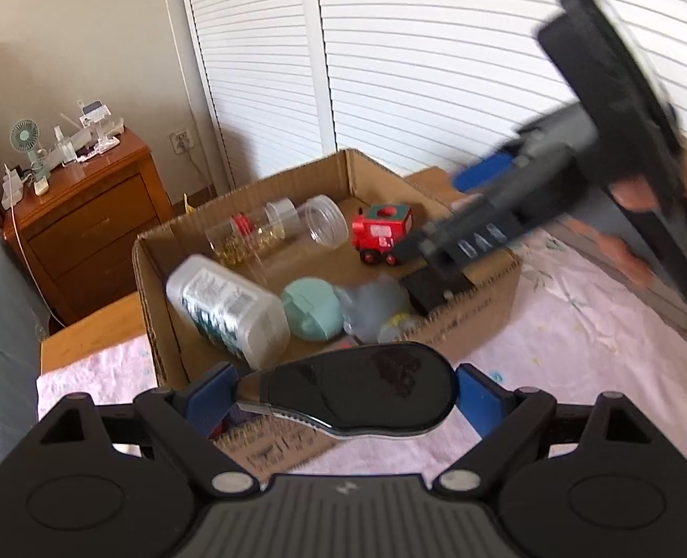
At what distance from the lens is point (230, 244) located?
359 millimetres

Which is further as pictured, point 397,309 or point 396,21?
point 396,21

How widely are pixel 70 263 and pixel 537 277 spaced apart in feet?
3.628

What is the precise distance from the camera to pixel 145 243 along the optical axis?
1.133ft

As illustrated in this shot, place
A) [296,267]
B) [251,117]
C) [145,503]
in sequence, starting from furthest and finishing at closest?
[251,117]
[296,267]
[145,503]

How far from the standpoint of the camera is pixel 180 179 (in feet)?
4.708

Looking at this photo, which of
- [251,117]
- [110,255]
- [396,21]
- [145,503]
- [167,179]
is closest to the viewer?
[145,503]

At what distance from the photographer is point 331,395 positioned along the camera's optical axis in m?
0.133

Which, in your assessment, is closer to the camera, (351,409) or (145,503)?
(145,503)

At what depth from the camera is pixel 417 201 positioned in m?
0.342

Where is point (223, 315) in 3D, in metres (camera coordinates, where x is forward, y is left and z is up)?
(0.246, 0.079, -0.024)

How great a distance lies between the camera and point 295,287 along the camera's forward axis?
31.0cm

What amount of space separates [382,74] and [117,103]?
1045 millimetres

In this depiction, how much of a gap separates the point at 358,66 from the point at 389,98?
89mm

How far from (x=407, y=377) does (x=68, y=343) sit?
39.1 cm

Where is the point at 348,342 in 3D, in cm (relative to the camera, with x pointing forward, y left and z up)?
(28.8, -0.4, -4.8)

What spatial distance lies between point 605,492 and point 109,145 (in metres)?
1.248

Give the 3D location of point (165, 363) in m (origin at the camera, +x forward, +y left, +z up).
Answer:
(0.239, 0.121, -0.058)

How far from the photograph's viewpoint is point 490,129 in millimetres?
501

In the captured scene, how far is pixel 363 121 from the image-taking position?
0.701 m

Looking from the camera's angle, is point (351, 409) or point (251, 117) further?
point (251, 117)

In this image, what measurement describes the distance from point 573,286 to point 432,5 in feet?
1.395

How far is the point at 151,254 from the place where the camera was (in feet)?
1.165
